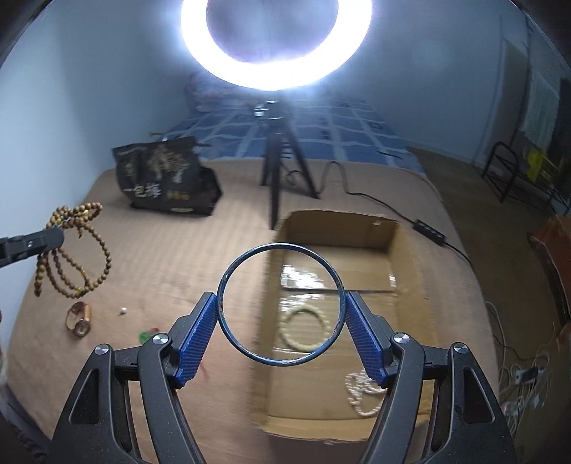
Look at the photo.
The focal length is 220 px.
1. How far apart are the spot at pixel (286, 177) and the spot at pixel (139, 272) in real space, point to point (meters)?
0.347 m
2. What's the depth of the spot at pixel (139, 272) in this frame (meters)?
0.303 m
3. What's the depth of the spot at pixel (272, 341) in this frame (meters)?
0.219 m
